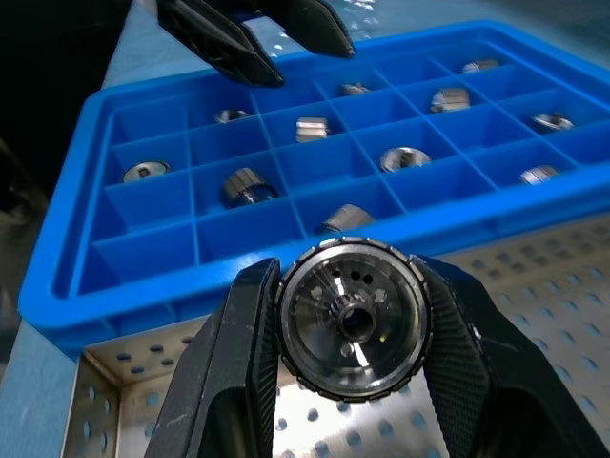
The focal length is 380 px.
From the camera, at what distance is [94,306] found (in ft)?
0.483

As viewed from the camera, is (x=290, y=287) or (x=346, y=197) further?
(x=346, y=197)

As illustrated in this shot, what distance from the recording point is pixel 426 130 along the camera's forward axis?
254 millimetres

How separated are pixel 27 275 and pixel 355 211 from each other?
0.153m

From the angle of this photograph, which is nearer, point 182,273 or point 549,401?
point 549,401

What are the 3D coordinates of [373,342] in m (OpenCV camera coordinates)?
(0.017, 0.025, 0.084)

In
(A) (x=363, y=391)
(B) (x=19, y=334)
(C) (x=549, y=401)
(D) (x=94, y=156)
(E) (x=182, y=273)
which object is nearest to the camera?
(C) (x=549, y=401)

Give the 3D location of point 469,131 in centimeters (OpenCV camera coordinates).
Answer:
(12.1, -7.0, 26.3)

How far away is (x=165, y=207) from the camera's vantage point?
236 millimetres

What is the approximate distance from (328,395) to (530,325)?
0.479 ft

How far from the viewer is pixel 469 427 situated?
0.213 feet

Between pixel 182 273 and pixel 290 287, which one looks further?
pixel 182 273

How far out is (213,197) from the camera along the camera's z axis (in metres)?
0.241

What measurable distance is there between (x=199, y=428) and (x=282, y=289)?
0.036 meters

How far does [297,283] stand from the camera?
0.086m

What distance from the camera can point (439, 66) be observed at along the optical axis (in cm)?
32.4

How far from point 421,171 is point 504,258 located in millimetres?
64

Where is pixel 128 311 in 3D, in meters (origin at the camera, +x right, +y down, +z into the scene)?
(-0.066, 0.031, 0.146)

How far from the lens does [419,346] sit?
3.15 inches

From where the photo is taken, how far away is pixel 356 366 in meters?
0.083

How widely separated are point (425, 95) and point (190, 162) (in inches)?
7.33

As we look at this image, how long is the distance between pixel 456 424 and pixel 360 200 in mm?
154

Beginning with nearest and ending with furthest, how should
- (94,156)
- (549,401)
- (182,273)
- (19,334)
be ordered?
(549,401), (182,273), (19,334), (94,156)
